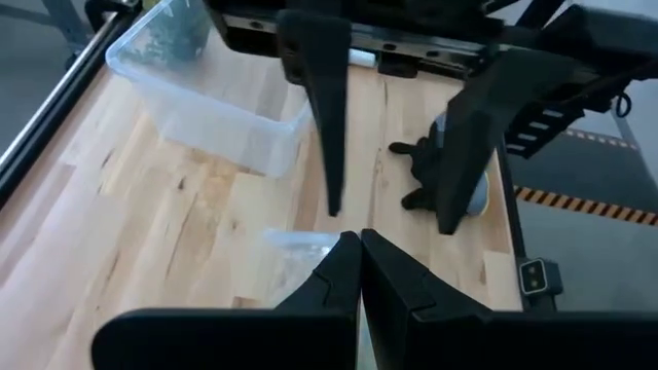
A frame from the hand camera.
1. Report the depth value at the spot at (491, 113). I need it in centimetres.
14 cm.
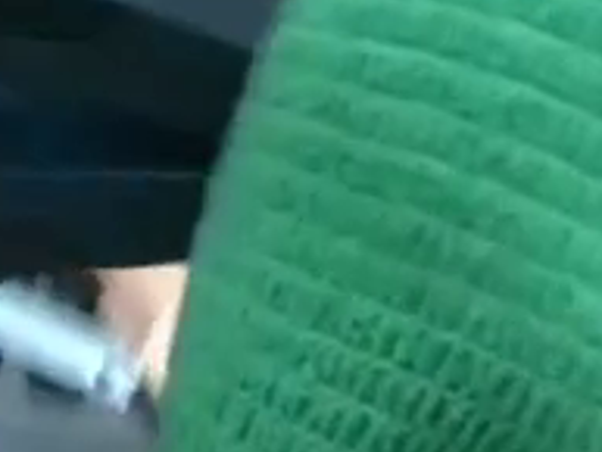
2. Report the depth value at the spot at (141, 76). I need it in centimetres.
9 cm.
